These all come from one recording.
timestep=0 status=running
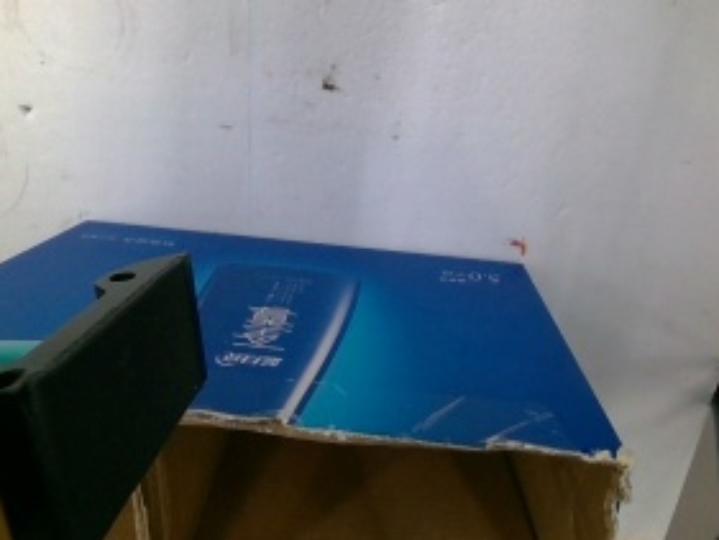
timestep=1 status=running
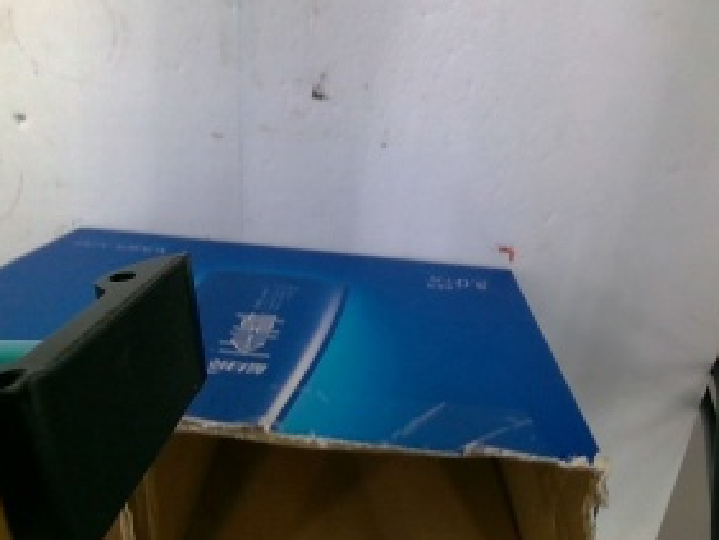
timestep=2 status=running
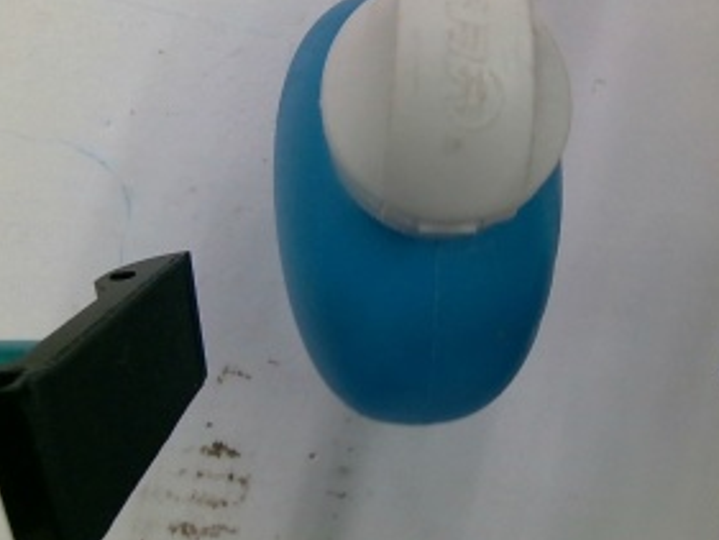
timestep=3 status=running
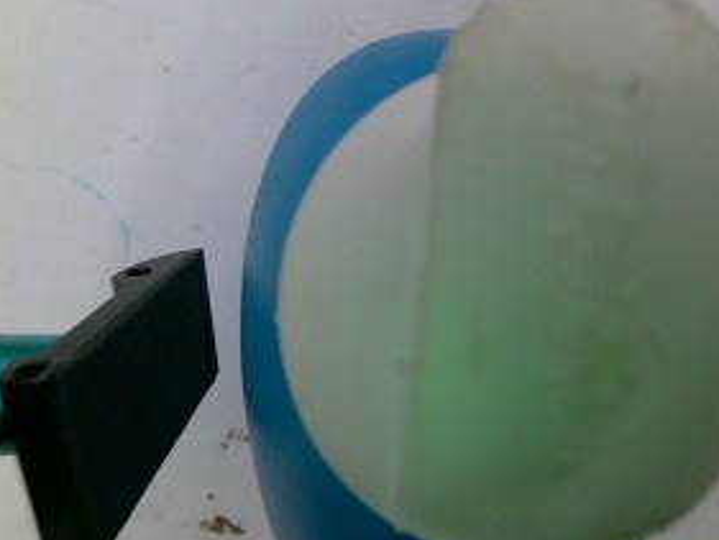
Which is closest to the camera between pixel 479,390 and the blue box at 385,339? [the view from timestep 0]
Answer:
pixel 479,390
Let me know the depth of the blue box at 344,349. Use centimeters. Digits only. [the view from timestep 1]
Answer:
21.8
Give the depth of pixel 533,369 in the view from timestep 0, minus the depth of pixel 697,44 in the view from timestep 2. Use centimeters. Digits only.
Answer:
-6.6
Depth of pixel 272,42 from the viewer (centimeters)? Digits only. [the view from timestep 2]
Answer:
26.7
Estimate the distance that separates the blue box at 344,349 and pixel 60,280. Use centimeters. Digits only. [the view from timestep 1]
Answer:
13.4
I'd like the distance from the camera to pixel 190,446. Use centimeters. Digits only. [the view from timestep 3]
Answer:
22.0
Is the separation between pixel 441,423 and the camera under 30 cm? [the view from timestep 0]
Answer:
Yep.
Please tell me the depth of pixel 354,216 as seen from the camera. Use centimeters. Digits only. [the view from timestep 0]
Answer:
30.7
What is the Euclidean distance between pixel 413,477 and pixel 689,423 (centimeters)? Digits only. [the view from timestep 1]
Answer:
19.8
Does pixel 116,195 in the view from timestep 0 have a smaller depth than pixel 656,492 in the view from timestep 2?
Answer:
Nope.
